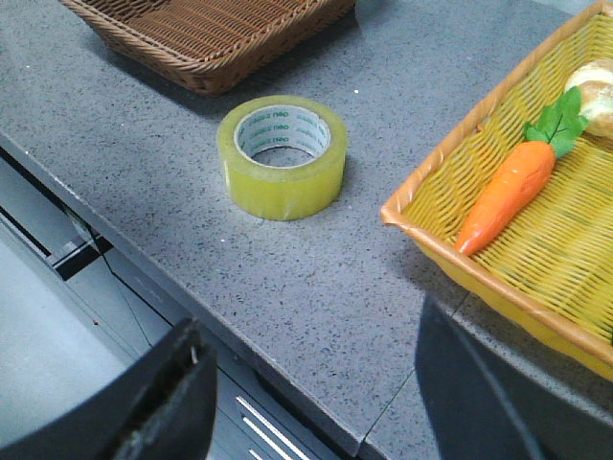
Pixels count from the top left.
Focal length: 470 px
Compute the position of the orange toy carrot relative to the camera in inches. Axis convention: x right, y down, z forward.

(7.1, -1.5, 15.2)

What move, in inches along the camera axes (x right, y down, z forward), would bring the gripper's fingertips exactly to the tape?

(-1.3, -4.8, 12.5)

